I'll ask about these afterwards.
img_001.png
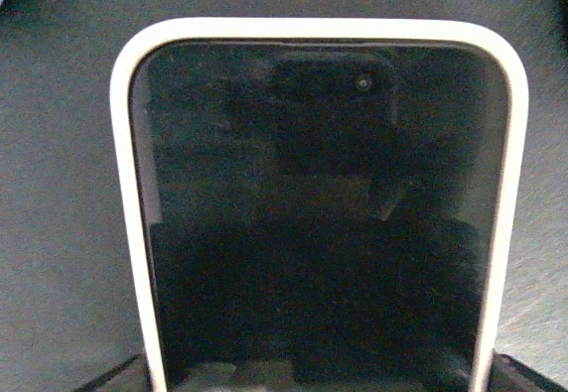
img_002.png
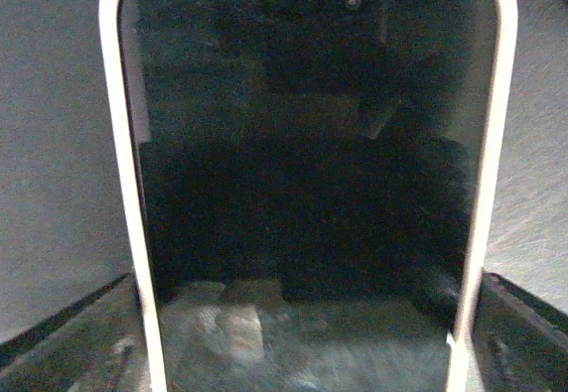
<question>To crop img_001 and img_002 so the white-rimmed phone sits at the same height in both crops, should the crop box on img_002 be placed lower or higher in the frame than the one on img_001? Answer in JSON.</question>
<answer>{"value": "higher"}</answer>
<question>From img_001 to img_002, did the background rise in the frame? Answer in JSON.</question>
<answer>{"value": "yes"}</answer>
